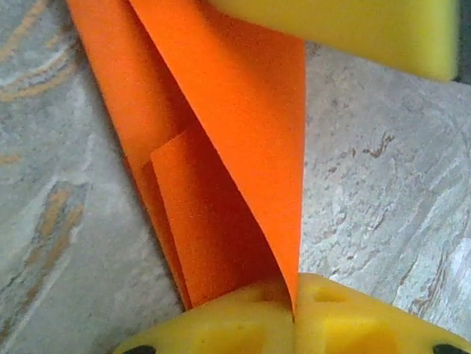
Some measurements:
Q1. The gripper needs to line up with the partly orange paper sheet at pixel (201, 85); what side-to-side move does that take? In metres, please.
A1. left: 0.015

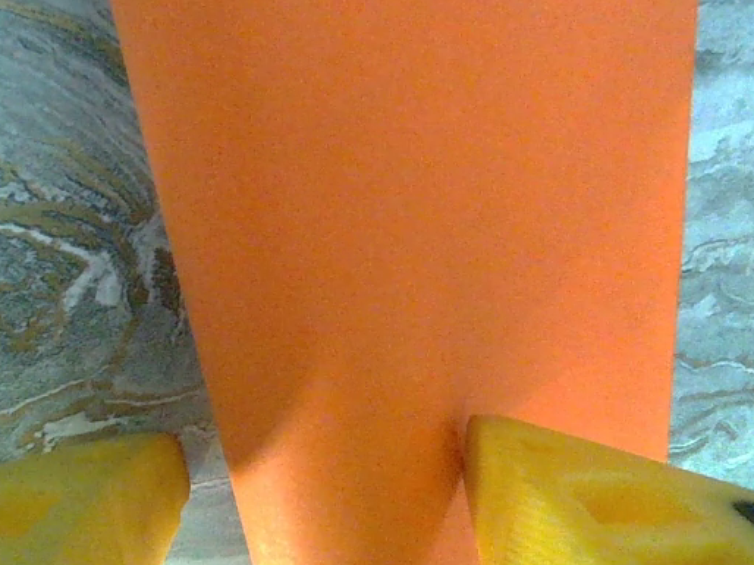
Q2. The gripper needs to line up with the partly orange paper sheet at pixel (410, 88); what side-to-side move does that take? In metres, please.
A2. right: 0.014

